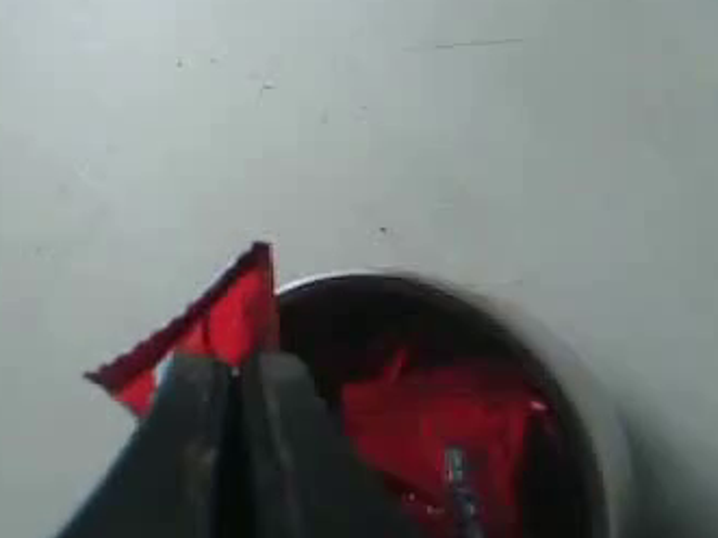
the point at (267, 367) distance from lens: 11.2 centimetres
the point at (667, 434) distance from lens: 22.2 centimetres
the point at (578, 228) distance from lens: 23.1 centimetres
the point at (532, 172) distance from lens: 23.4 centimetres
the point at (3, 508) distance from lens: 25.1 centimetres
the point at (68, 254) distance from lens: 25.7 centimetres
the point at (326, 137) depth value: 24.6 centimetres
d(the point at (68, 254), the point at (532, 172)): 11.2 centimetres
